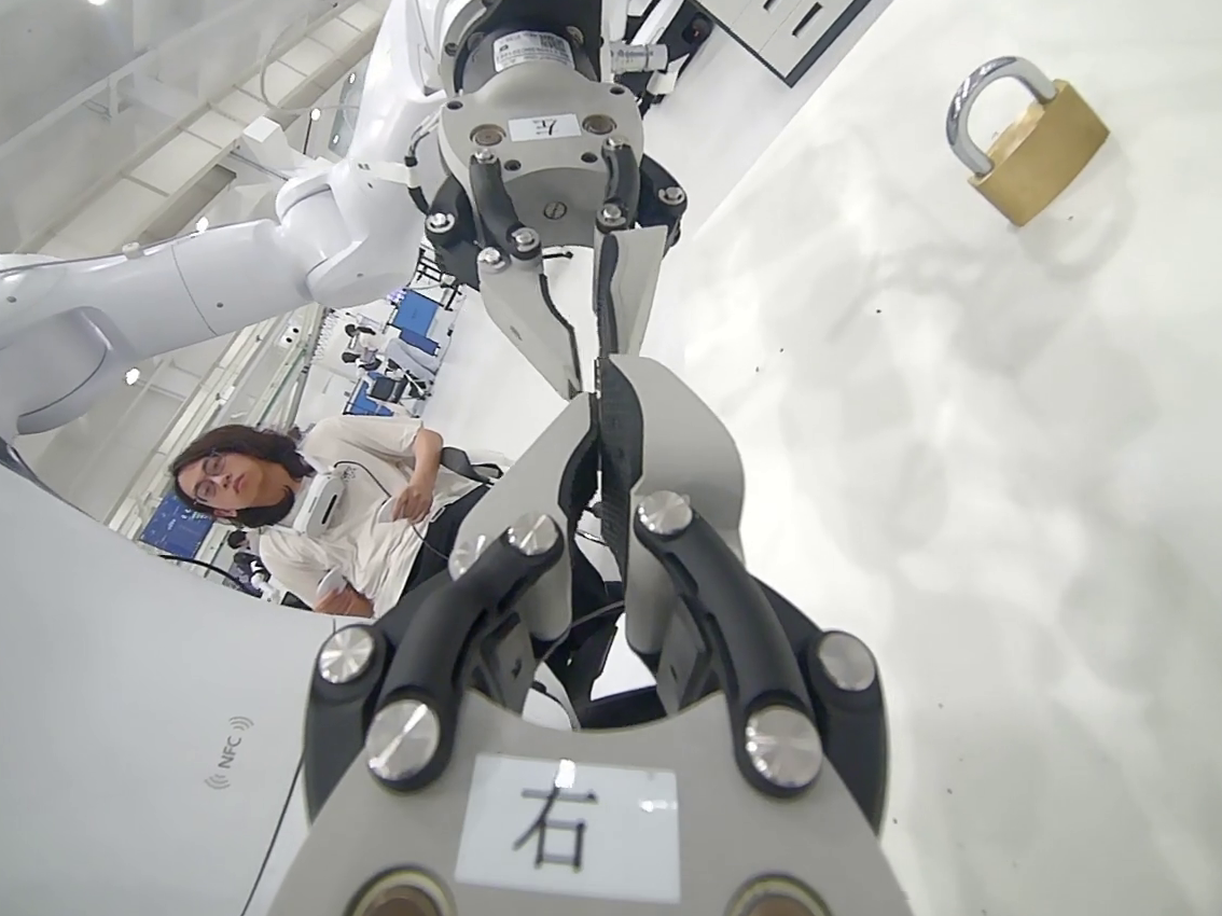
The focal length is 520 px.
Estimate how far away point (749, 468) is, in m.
0.29
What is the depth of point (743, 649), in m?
0.07
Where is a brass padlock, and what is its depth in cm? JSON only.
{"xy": [1037, 157], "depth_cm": 18.0}
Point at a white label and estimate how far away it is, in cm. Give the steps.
Location: (543, 826)
Endpoints: (464, 818), (678, 838)
Size in the image = √((678 − 464)² + (838 − 818)²) = 215 px
Actual size ≈ 2.1 cm
Distance from the camera = focal length × actual size ÷ size in the image = 520 × 2.1 ÷ 215 = 5.1 cm
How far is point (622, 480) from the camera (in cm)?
11.2
